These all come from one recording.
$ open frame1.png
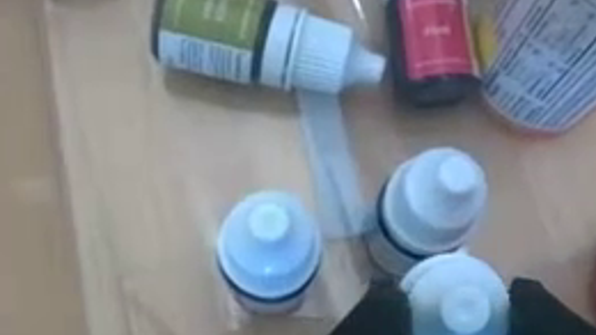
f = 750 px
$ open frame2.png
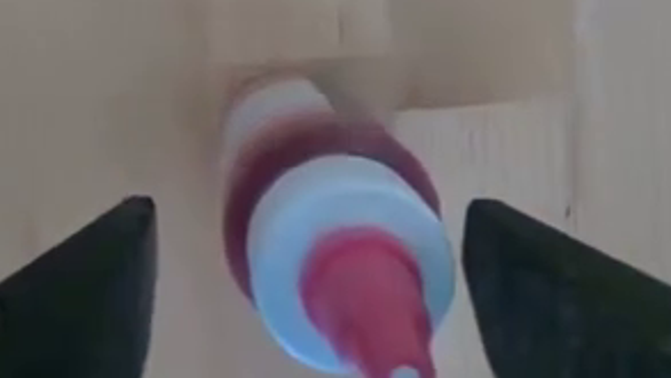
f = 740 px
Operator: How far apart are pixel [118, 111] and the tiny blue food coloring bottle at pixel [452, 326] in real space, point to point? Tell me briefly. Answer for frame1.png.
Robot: ~10.0 cm
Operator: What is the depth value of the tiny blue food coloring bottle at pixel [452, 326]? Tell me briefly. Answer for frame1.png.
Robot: I'd say 9.7 cm.
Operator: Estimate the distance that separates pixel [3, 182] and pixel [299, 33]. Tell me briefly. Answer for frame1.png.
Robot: Close to 7.0 cm.
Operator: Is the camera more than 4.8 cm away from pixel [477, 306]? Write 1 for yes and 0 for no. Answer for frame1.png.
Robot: 1
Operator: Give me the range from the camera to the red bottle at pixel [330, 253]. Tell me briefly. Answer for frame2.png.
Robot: Roughly 10.6 cm.
